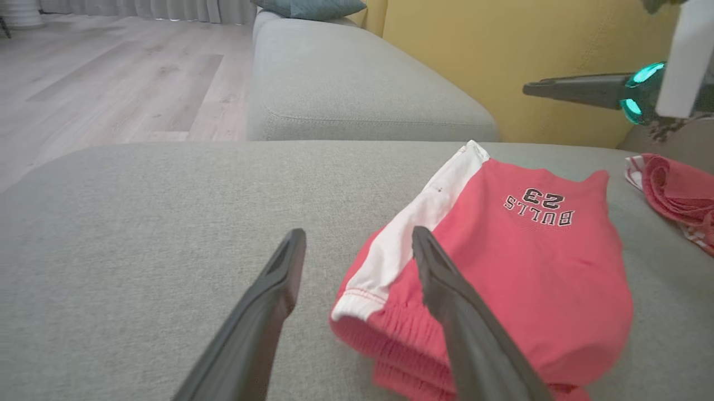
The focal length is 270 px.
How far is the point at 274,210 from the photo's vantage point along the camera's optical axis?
234 mm

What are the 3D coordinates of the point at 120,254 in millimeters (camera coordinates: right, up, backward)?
(-165, -30, -185)

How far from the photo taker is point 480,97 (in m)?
0.74

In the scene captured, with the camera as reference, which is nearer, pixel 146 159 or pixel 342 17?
pixel 146 159

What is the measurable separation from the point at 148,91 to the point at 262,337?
1686 millimetres

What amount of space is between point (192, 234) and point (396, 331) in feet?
0.56

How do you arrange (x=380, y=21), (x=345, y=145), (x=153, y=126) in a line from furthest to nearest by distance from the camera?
1. (x=380, y=21)
2. (x=153, y=126)
3. (x=345, y=145)

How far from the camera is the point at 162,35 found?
218.4cm

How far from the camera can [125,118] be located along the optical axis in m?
1.06

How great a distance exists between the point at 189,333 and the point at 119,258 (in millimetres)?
85

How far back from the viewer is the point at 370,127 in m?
0.53

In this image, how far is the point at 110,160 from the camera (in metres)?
0.28

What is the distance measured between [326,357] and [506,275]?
0.11 metres

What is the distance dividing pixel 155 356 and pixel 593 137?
2.854 feet

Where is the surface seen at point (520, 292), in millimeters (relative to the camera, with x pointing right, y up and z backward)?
(86, -42, -142)

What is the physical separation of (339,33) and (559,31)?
0.78m

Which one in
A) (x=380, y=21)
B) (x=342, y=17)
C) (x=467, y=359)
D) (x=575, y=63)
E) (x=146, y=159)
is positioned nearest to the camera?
(x=467, y=359)

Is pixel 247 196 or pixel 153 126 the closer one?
pixel 247 196

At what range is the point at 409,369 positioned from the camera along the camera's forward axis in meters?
0.12

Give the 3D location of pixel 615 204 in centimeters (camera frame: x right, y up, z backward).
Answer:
(30.3, 1.0, -30.8)

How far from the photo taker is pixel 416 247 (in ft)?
0.32

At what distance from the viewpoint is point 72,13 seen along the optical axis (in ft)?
8.25

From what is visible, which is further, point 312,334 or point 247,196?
point 247,196
